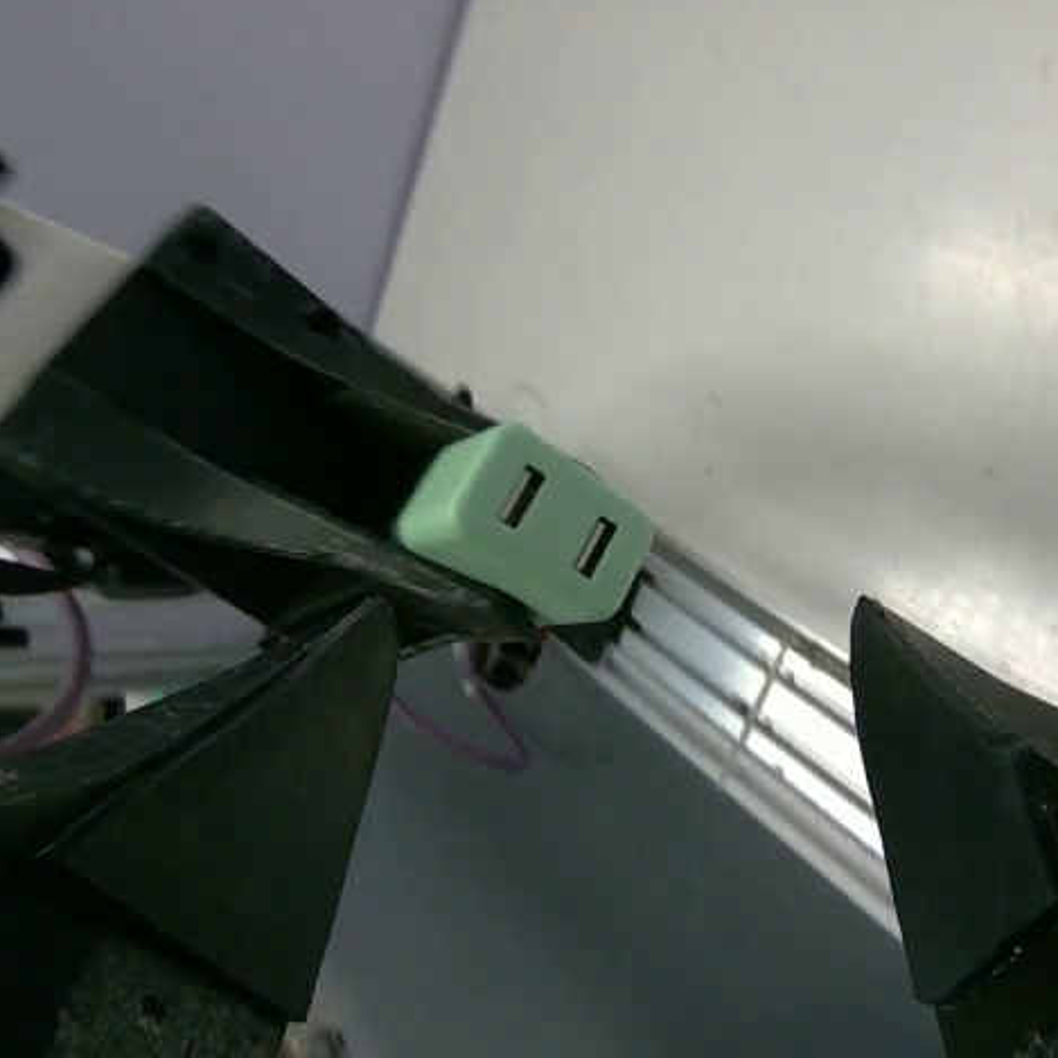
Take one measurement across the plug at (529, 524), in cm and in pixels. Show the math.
Actual span ≈ 4.9 cm
Endpoints: (431, 466), (630, 585)
Apparent span = √((630 − 431)² + (585 − 466)²) = 232 px
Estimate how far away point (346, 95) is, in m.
0.684
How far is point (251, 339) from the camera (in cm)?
20.7
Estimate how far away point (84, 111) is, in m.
0.582
